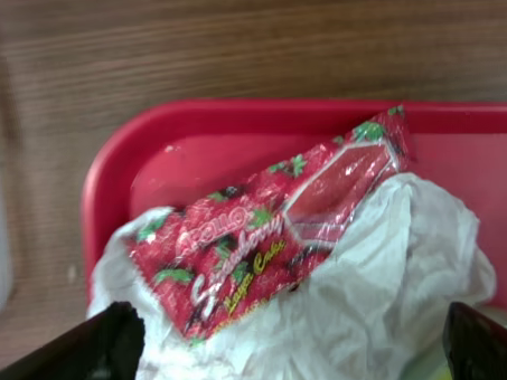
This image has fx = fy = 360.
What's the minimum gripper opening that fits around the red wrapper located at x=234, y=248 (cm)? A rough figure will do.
Approximately 5 centimetres.
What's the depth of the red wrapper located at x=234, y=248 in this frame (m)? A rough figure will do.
Approximately 0.16 metres.
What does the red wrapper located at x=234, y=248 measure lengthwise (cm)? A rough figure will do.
Approximately 13 centimetres.
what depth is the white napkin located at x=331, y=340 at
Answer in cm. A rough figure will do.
Approximately 15 centimetres.
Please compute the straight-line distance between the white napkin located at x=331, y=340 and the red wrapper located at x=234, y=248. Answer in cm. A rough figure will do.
Approximately 6 centimetres.
